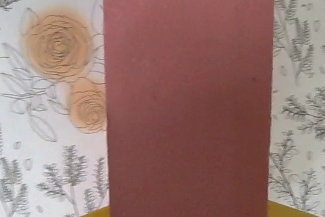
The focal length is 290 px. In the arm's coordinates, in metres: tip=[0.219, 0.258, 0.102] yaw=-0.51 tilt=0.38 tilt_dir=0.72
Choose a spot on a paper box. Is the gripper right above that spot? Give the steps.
Paper box: pixel (189, 83)
Going straight down, the gripper lands at: (169, 143)
Offset right in the image ~ -0.005 m, ignoring height (the point only appears right of the landing spot because of the viewpoint)
Offset up in the image ~ 0.041 m
Image right, in the arm's axes = (cos(yaw), sin(yaw)) = (cos(-0.51), sin(-0.51)) = (0.873, -0.488)
Image up, in the arm's axes = (-sin(yaw), cos(yaw)) = (0.488, 0.873)
Move = offset right * image right + offset up * image up = -0.005 * (0.873, -0.488) + 0.041 * (0.488, 0.873) = (0.016, 0.038) m
Goal = tip + move = (0.219, 0.258) + (0.016, 0.038) = (0.235, 0.296) m
Distance to move = sqrt(0.016**2 + 0.038**2) = 0.041 m
Lined up (within 0.02 m)? 0.041 >= 0.02, so no
